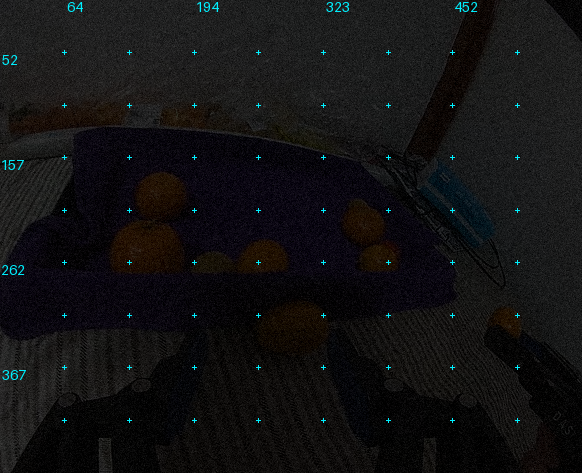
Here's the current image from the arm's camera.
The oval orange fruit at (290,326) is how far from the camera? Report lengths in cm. That's 13.7 centimetres.
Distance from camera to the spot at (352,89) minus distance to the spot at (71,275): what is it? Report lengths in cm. Roughly 30.7 centimetres farther from the camera.
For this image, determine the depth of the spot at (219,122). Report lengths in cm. Maybe 33.1 centimetres.
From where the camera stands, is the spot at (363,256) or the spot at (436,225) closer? I'd say the spot at (363,256).
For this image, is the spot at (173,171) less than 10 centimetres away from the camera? no
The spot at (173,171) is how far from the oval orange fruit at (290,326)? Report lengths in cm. About 19.8 centimetres.
